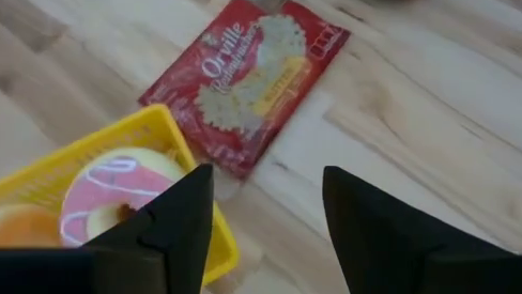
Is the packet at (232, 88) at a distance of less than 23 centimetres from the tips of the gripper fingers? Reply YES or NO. YES.
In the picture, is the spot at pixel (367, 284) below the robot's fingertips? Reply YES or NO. YES.
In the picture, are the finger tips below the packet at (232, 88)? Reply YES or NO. YES.
